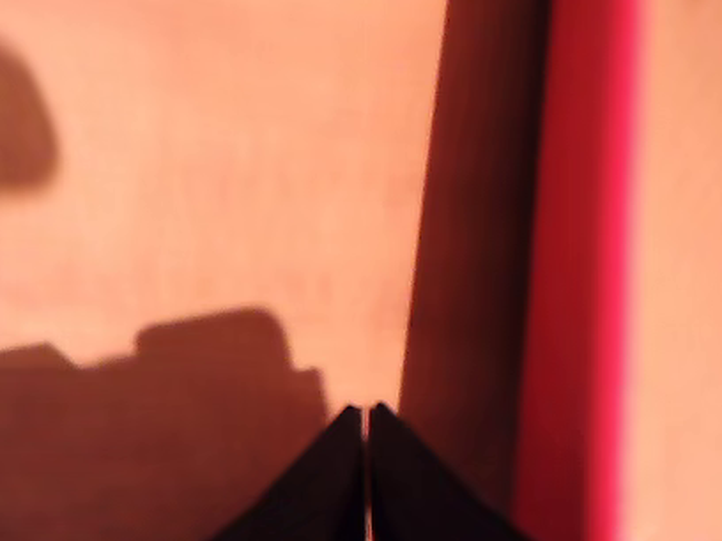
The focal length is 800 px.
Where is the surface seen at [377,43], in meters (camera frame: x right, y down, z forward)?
(0.004, -0.052, 0.183)

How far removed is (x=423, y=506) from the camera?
9.6cm

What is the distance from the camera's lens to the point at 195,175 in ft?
0.505

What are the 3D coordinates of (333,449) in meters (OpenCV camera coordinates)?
(-0.004, 0.025, 0.113)

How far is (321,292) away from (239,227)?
22mm

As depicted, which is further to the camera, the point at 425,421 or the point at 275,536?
the point at 425,421

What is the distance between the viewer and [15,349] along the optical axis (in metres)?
0.134

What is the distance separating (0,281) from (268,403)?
0.179 ft

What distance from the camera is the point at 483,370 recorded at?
190 mm

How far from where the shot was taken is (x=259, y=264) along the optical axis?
0.159 m

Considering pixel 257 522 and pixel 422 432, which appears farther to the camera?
pixel 422 432

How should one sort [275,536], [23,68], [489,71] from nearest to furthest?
[275,536], [23,68], [489,71]

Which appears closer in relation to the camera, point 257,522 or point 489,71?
point 257,522

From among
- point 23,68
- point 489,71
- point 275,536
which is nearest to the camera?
point 275,536

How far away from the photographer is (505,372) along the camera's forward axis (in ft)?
0.637

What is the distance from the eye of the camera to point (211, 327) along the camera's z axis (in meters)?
0.153

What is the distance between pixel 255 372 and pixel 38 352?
0.134 ft

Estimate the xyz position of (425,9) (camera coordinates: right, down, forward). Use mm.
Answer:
(16, -63, 193)

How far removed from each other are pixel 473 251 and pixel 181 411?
3.18 inches

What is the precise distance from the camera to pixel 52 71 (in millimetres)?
141

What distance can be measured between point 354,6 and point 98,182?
7.4cm

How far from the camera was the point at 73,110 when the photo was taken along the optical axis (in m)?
0.142
